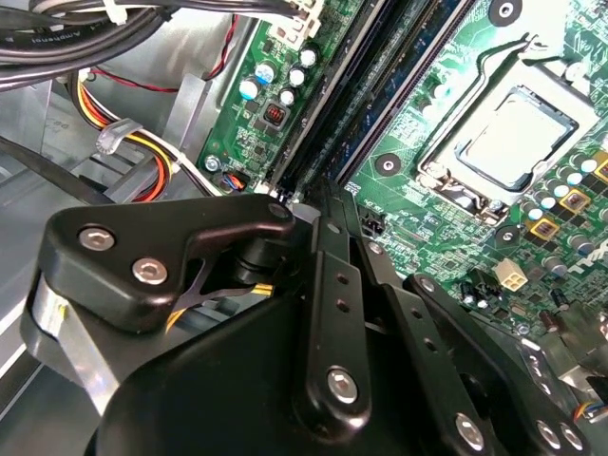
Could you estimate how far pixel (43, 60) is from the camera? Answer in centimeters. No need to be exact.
11 cm

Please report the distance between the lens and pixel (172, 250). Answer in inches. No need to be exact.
3 in

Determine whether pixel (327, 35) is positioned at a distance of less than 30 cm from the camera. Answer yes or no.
Yes

